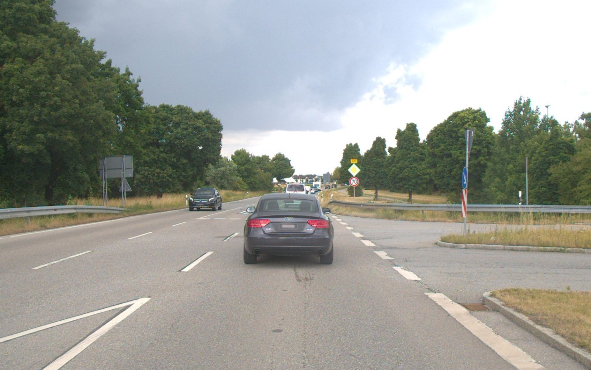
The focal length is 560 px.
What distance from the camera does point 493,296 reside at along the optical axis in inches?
297

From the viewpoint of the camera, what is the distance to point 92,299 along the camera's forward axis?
7806 millimetres

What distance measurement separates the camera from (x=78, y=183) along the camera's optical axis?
36.1 m

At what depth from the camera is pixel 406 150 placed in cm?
7393

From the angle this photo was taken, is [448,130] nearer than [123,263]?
No

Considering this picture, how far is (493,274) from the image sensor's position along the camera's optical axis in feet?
33.2

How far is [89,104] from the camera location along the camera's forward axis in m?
28.8

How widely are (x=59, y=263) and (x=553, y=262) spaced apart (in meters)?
10.2

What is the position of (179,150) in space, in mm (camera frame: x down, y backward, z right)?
(-3493, -59714, -12215)

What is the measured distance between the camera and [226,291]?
841 cm

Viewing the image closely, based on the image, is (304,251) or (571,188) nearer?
(304,251)

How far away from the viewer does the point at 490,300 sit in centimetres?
749

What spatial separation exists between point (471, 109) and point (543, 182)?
1979cm

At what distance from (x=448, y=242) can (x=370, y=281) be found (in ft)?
21.9

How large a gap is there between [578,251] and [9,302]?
12.8m

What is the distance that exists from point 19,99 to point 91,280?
20.0 m

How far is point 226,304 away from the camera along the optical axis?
7.36 metres

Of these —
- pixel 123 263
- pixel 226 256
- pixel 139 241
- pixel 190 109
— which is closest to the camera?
pixel 123 263

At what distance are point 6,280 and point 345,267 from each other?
5938 mm

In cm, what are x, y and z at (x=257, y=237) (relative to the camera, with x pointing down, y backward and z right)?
(92, -1043, -70)

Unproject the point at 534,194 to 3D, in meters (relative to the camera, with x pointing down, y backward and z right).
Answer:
(0.63, -38.55, 16.51)

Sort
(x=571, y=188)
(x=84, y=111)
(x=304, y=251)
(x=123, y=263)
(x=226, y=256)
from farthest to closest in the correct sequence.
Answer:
1. (x=571, y=188)
2. (x=84, y=111)
3. (x=226, y=256)
4. (x=123, y=263)
5. (x=304, y=251)
